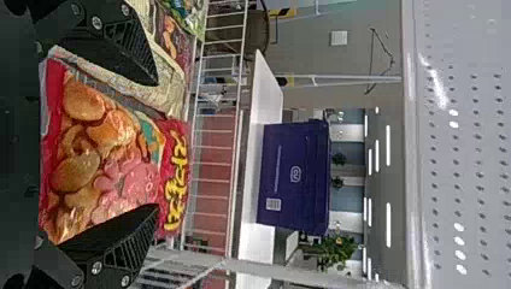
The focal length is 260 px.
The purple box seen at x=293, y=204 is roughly 329 mm across.
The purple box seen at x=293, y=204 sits 1199 mm from the camera.
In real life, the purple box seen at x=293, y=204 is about 491 mm long.
